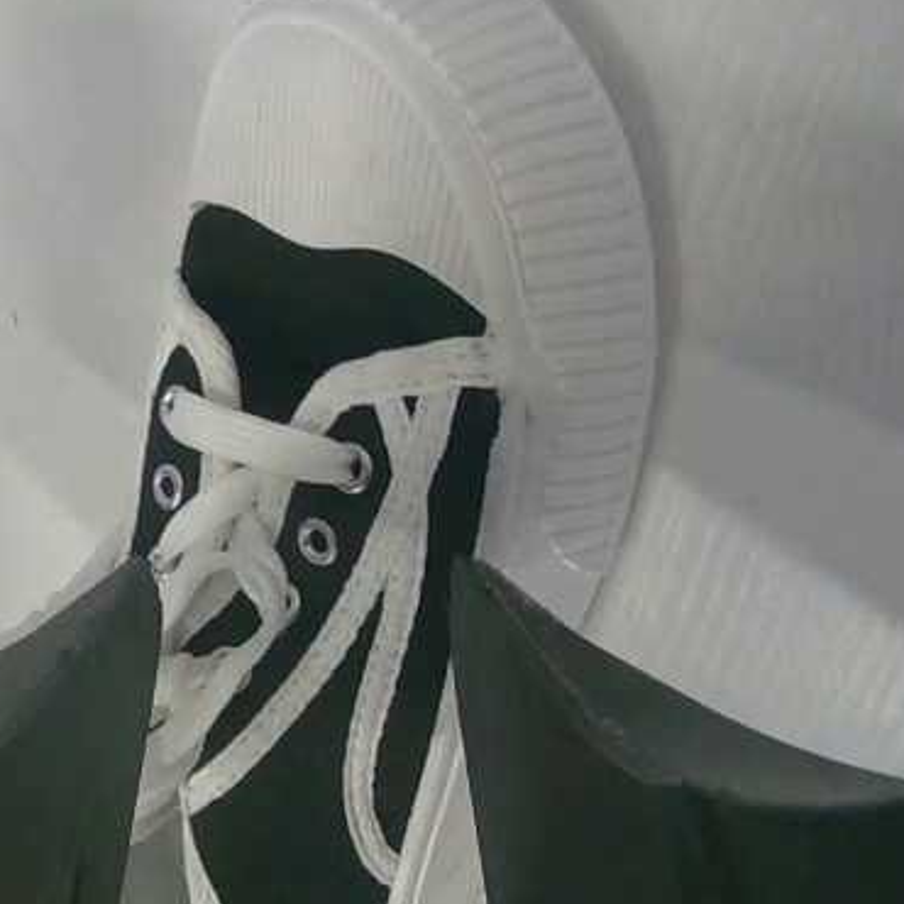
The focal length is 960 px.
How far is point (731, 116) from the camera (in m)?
0.15
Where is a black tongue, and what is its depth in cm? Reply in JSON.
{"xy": [296, 309], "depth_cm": 16.9}
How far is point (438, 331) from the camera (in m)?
0.15
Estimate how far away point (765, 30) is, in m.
0.14
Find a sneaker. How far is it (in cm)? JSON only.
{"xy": [404, 379], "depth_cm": 15.0}
